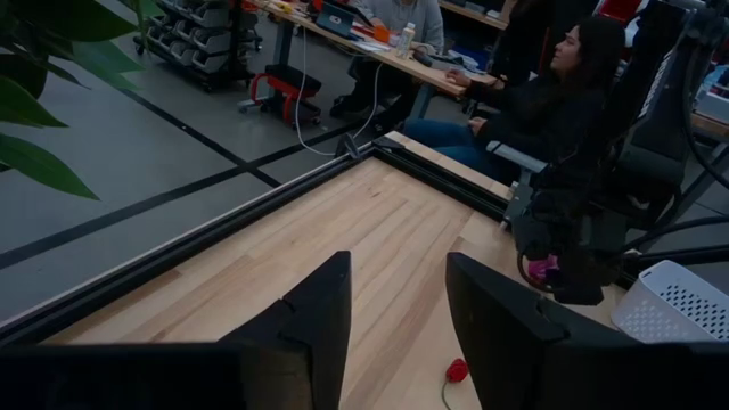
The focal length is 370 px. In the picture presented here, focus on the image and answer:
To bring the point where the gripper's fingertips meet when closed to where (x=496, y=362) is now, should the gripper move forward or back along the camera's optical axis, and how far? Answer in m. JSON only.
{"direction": "back", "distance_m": 0.034}

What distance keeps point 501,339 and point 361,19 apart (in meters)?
2.407

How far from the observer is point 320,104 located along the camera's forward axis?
3.189 m

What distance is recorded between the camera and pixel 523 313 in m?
0.068

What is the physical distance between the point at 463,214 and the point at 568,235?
0.265 meters

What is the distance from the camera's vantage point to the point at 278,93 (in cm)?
290.7

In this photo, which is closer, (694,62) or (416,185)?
(694,62)

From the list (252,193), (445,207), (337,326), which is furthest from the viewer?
(252,193)

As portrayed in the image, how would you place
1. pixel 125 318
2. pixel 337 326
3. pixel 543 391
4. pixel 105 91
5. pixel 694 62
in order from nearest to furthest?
pixel 543 391
pixel 337 326
pixel 125 318
pixel 694 62
pixel 105 91

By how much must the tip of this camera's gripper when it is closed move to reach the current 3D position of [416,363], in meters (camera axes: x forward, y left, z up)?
(0.308, -0.046, -0.157)

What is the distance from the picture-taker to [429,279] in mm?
541

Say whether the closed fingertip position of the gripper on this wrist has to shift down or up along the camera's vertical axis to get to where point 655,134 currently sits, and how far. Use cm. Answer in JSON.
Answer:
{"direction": "up", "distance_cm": 10.0}

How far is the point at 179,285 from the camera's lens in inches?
16.31

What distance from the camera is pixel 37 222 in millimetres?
1465

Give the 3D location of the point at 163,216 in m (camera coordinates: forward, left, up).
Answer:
(1.686, 0.936, -0.039)

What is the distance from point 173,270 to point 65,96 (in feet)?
8.649

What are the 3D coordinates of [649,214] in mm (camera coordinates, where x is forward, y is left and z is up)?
(414, -321, -7)

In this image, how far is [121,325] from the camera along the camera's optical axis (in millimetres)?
358

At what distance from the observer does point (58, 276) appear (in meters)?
1.300

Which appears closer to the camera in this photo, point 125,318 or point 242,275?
point 125,318

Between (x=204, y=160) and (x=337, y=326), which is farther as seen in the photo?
(x=204, y=160)

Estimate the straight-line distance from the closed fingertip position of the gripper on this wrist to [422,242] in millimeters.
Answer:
509

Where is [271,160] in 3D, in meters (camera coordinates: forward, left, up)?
(2.364, 0.610, 0.311)

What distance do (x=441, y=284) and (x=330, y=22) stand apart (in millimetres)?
2070

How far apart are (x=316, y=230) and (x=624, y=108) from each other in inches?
18.91

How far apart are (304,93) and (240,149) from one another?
2.482 feet

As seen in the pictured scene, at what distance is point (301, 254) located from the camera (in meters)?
0.510
